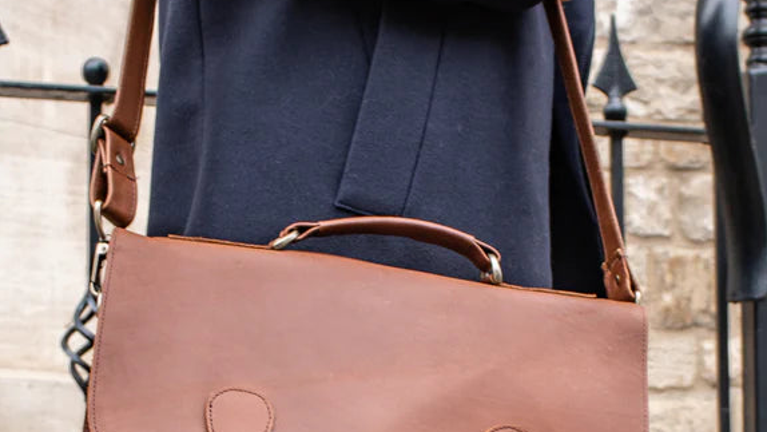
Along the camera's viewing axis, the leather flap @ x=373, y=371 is 47.1 in out.
